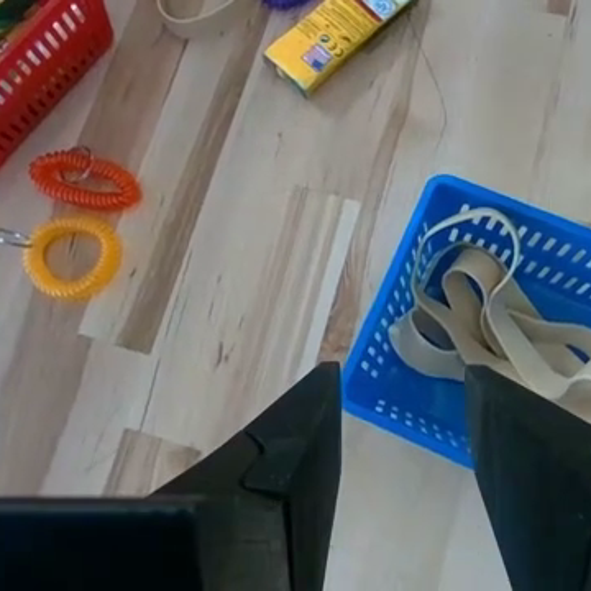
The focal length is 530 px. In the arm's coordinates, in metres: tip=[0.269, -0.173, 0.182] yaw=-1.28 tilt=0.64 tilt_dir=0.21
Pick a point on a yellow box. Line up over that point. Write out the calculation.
Yellow box: at (311, 50)
Going straight down, the gripper lands at: (359, 425)
Error right in the image ~ -0.024 m
Error up in the image ~ 0.212 m
Image right, in the arm's axes = (cos(yaw), sin(yaw)) = (cos(-1.28), sin(-1.28)) = (0.287, -0.958)
Image up, in the arm's axes = (-sin(yaw), cos(yaw)) = (0.958, 0.287)
Move = error right * image right + error up * image up = -0.024 * (0.287, -0.958) + 0.212 * (0.958, 0.287) = (0.196, 0.084) m
New position = tip + move = (0.269, -0.173) + (0.196, 0.084) = (0.465, -0.089) m
Distance to move = sqrt(0.196**2 + 0.084**2) = 0.213 m
Lined up already (within 0.02 m)? 0.213 >= 0.02, so no
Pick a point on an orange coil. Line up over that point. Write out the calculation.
Orange coil: at (68, 166)
Going straight down, the gripper lands at: (359, 425)
Error right in the image ~ -0.164 m
Error up in the image ~ 0.149 m
Image right, in the arm's axes = (cos(yaw), sin(yaw)) = (cos(-1.28), sin(-1.28)) = (0.287, -0.958)
Image up, in the arm's axes = (-sin(yaw), cos(yaw)) = (0.958, 0.287)
Move = error right * image right + error up * image up = -0.164 * (0.287, -0.958) + 0.149 * (0.958, 0.287) = (0.096, 0.200) m
New position = tip + move = (0.269, -0.173) + (0.096, 0.200) = (0.365, 0.027) m
Distance to move = sqrt(0.096**2 + 0.200**2) = 0.222 m
Lined up already (within 0.02 m)? 0.222 >= 0.02, so no
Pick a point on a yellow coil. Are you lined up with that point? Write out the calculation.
Yellow coil: at (68, 289)
Going straight down, the gripper lands at: (359, 425)
Error right in the image ~ -0.156 m
Error up in the image ~ 0.077 m
Image right, in the arm's axes = (cos(yaw), sin(yaw)) = (cos(-1.28), sin(-1.28)) = (0.287, -0.958)
Image up, in the arm's axes = (-sin(yaw), cos(yaw)) = (0.958, 0.287)
Move = error right * image right + error up * image up = -0.156 * (0.287, -0.958) + 0.077 * (0.958, 0.287) = (0.029, 0.172) m
New position = tip + move = (0.269, -0.173) + (0.029, 0.172) = (0.298, -0.001) m
Distance to move = sqrt(0.029**2 + 0.172**2) = 0.174 m
Lined up (within 0.02 m)? 0.174 >= 0.02, so no
